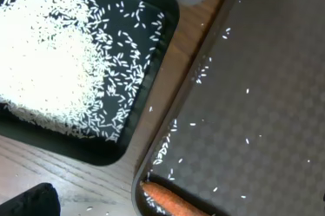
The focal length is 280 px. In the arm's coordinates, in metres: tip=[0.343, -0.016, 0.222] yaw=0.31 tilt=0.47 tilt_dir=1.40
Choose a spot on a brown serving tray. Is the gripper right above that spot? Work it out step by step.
Brown serving tray: pixel (318, 71)
Where the gripper would land: (141, 118)
Offset right in the picture ≈ 0.224 m
Offset up in the picture ≈ 0.059 m
Picture right, in the arm's axes = (cos(yaw), sin(yaw)) = (cos(0.31), sin(0.31)) = (0.952, 0.305)
Picture up, in the arm's axes = (-sin(yaw), cos(yaw)) = (-0.305, 0.952)
Move = offset right * picture right + offset up * picture up = 0.224 * (0.952, 0.305) + 0.059 * (-0.305, 0.952) = (0.195, 0.124) m
Target = tip + move = (0.343, -0.016) + (0.195, 0.124) = (0.538, 0.108) m
Length of the move = sqrt(0.195^2 + 0.124^2) = 0.231 m
Lined up (within 0.02 m)? 0.231 >= 0.02, so no
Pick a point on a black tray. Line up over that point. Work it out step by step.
Black tray: pixel (140, 2)
Where the gripper would land: (141, 118)
Offset right in the picture ≈ -0.002 m
Offset up in the picture ≈ 0.130 m
Picture right, in the arm's axes = (cos(yaw), sin(yaw)) = (cos(0.31), sin(0.31)) = (0.952, 0.305)
Picture up, in the arm's axes = (-sin(yaw), cos(yaw)) = (-0.305, 0.952)
Move = offset right * picture right + offset up * picture up = -0.002 * (0.952, 0.305) + 0.130 * (-0.305, 0.952) = (-0.042, 0.123) m
Target = tip + move = (0.343, -0.016) + (-0.042, 0.123) = (0.301, 0.107) m
Length of the move = sqrt((-0.042)^2 + 0.123^2) = 0.130 m
Lined up before the move (within 0.02 m)? 0.130 >= 0.02, so no
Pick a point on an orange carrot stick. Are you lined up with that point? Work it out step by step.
Orange carrot stick: pixel (186, 214)
Where the gripper would land: (141, 118)
Offset right in the picture ≈ 0.049 m
Offset up in the picture ≈ -0.109 m
Picture right, in the arm's axes = (cos(yaw), sin(yaw)) = (cos(0.31), sin(0.31)) = (0.952, 0.305)
Picture up, in the arm's axes = (-sin(yaw), cos(yaw)) = (-0.305, 0.952)
Move = offset right * picture right + offset up * picture up = 0.049 * (0.952, 0.305) + (-0.109) * (-0.305, 0.952) = (0.080, -0.089) m
Target = tip + move = (0.343, -0.016) + (0.080, -0.089) = (0.423, -0.105) m
Length of the move = sqrt(0.080^2 + (-0.089)^2) = 0.120 m
Lined up (within 0.02 m)? 0.120 >= 0.02, so no
